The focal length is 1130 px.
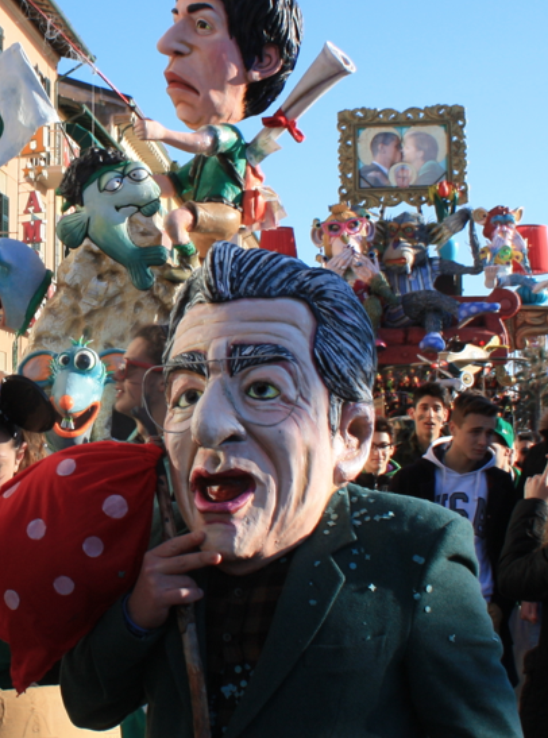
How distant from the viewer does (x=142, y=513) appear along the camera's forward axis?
200cm

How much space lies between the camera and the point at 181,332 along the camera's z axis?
7.00ft

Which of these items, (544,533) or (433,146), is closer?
(544,533)

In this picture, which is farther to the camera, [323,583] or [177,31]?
[177,31]

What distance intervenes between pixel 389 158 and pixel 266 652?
2440 centimetres

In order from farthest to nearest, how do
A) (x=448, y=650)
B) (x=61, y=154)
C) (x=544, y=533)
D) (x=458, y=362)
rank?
(x=61, y=154)
(x=458, y=362)
(x=544, y=533)
(x=448, y=650)

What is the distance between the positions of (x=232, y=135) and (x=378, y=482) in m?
2.49

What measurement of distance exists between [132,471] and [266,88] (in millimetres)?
2656

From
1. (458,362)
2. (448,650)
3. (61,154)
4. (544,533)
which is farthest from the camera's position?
(61,154)

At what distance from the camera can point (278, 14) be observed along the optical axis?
412cm

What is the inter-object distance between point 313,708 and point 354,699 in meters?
0.07

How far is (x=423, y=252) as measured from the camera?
19.5m

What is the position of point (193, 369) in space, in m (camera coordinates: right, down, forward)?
(-0.14, 0.00, 2.05)

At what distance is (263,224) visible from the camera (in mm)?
4685

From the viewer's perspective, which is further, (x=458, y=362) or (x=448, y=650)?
(x=458, y=362)

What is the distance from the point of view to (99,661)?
196 cm

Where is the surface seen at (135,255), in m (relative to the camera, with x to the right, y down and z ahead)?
(-0.55, -0.45, 4.49)

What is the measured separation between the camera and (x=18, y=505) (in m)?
2.03

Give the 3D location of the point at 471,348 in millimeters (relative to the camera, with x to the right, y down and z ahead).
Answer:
(2928, -298, 16703)

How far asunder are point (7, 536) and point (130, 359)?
2.22 metres

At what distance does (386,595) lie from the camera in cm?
194

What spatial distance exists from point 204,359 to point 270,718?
0.62 metres

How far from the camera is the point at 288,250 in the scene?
619 cm
